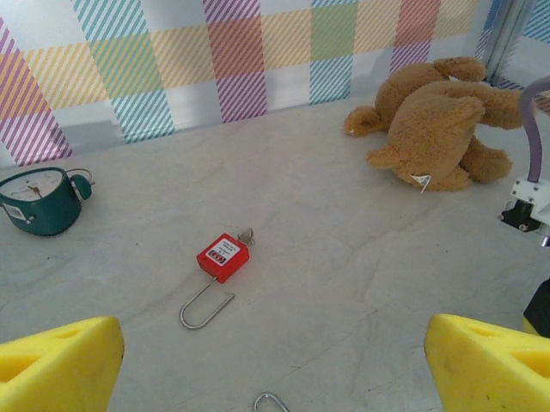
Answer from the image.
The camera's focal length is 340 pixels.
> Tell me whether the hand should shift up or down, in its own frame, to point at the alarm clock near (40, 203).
Down.
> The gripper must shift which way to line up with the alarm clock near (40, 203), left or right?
Left.
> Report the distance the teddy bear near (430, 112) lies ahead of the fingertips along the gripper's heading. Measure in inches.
13.5 inches.
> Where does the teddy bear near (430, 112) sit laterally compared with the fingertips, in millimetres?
Right by 193 millimetres.
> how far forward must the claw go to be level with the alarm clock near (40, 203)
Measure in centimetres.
29.5 centimetres.
